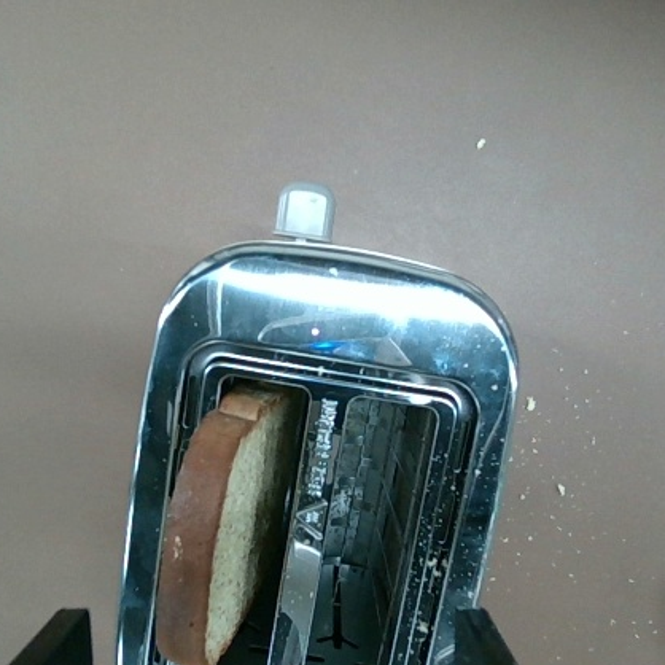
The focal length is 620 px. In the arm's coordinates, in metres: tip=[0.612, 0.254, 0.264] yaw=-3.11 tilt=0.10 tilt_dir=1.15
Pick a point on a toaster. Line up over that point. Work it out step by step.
Toaster: pixel (318, 525)
Going straight down, the gripper lands at: (297, 504)
Offset right in the picture ≈ 0.009 m
Offset up in the picture ≈ -0.009 m
Picture right, in the arm's axes = (cos(yaw), sin(yaw)) = (cos(-3.11), sin(-3.11)) = (-1.000, -0.032)
Picture up, in the arm's axes = (-sin(yaw), cos(yaw)) = (0.032, -1.000)
Move = offset right · picture right + offset up · picture up = 0.009 · (-1.000, -0.032) + (-0.009) · (0.032, -1.000) = (-0.009, 0.009) m
New position = tip + move = (0.612, 0.254) + (-0.009, 0.009) = (0.603, 0.263) m
Length of the move = √((-0.009)² + 0.009²) = 0.013 m
Already lined up (within 0.02 m)? 0.013 < 0.02, so yes
